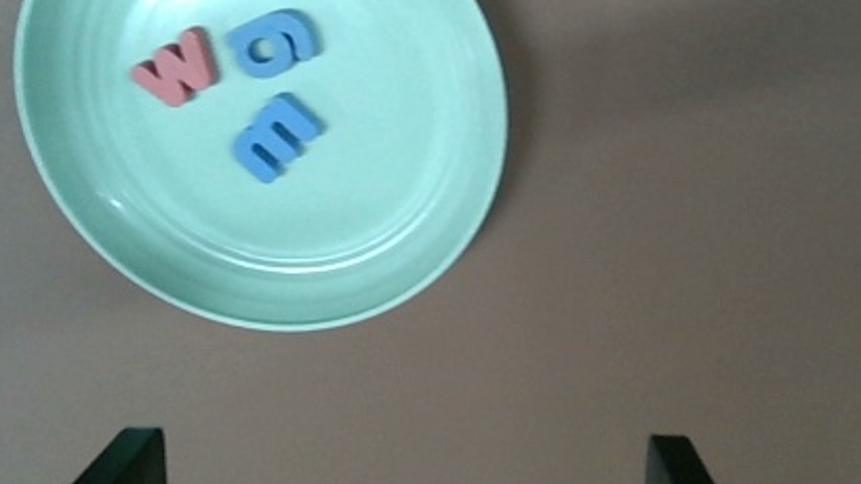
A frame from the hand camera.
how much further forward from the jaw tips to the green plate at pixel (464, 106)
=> Approx. 17.2 centimeters.
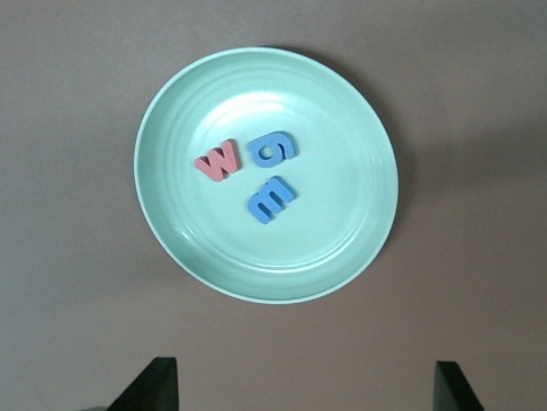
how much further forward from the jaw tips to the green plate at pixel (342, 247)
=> Approx. 19.2 centimeters.
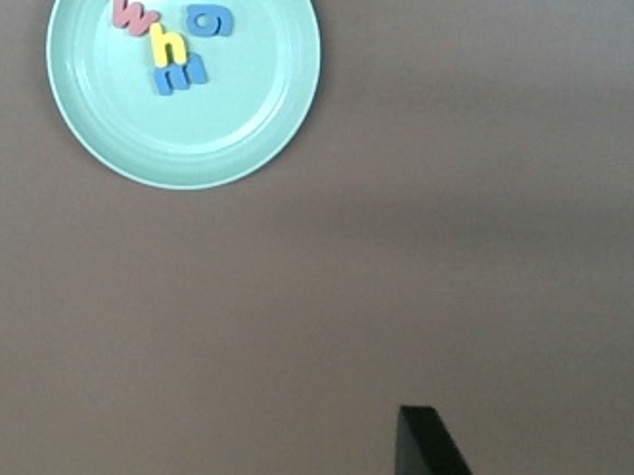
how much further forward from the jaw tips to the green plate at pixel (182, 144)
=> Approx. 41.4 centimeters.
